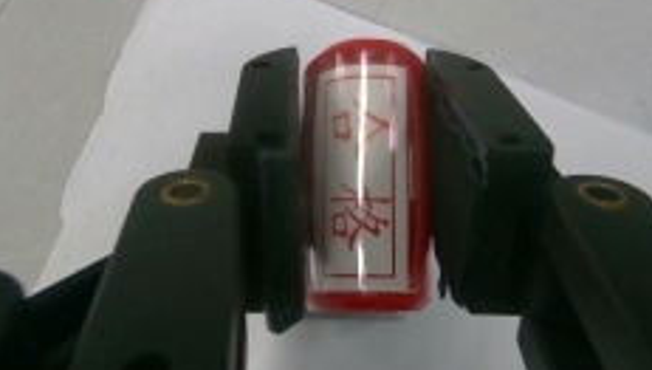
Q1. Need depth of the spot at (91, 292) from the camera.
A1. 78 millimetres

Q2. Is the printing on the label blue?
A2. No, it's red.

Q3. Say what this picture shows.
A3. A dark two-jawed gripper is around a shiny red cylinder that has a white label with red Chinese characters.

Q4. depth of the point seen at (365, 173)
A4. 103 millimetres

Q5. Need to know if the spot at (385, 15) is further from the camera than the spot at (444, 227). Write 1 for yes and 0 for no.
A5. 1

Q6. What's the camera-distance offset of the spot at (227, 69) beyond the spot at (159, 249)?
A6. 86 millimetres

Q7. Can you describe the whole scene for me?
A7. My dark gripper jaws are on either side of a glossy red cylinder with a white label printed in red. Beneath it is a white sheet that looks like paper, lying on a pale grey surface.

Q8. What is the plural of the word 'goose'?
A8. Geese.

